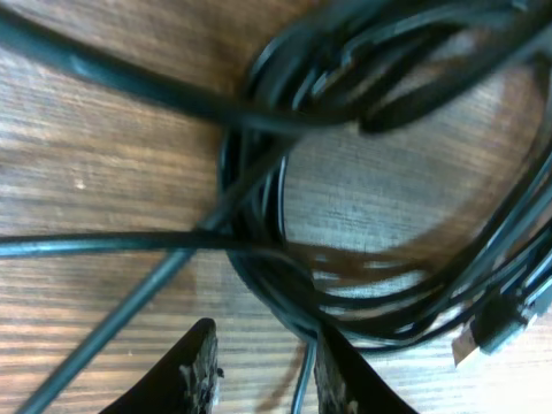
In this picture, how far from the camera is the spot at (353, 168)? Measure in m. 0.095 m
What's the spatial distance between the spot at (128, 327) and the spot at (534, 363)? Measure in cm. 22.7 cm
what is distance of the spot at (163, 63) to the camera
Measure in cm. 6.7 cm
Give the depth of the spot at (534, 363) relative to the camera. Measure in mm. 212 mm
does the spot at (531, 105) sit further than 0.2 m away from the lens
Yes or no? no
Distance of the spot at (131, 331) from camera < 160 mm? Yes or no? yes
